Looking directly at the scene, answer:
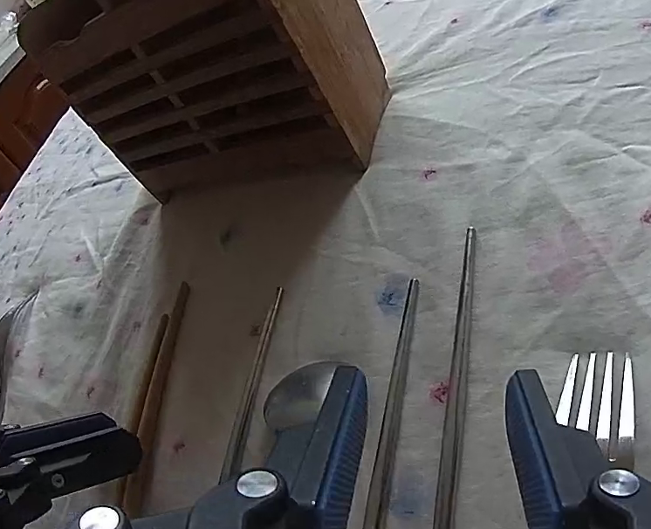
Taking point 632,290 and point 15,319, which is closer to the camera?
point 632,290

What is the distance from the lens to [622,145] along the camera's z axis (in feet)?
0.590

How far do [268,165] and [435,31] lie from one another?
0.417 ft

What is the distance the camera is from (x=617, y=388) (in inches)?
5.26

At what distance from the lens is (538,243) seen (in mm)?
175

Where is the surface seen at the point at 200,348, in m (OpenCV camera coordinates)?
(-0.054, 0.036, 0.225)

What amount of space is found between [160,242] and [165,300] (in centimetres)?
4.5

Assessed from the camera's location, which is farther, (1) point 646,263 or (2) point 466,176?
(2) point 466,176

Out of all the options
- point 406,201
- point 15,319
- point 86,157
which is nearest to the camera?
point 406,201

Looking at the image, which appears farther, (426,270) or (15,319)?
(15,319)

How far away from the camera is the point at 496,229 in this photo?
18.7 cm

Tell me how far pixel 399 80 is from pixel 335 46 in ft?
0.204

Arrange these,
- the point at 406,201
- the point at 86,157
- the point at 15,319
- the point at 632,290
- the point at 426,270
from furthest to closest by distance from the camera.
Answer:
1. the point at 86,157
2. the point at 15,319
3. the point at 406,201
4. the point at 426,270
5. the point at 632,290

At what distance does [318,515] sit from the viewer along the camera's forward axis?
0.074 metres

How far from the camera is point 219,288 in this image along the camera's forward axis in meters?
0.241

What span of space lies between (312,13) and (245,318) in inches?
5.04

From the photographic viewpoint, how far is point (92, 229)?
33.8 centimetres

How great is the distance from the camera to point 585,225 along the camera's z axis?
0.170 meters

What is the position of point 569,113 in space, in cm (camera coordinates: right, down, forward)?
(10.1, -6.4, 20.3)

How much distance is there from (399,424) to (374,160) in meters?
0.127

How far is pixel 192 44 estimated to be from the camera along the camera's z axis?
0.677 feet

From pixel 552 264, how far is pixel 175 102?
0.180 meters

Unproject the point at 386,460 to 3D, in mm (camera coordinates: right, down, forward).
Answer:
(17, 61, 158)
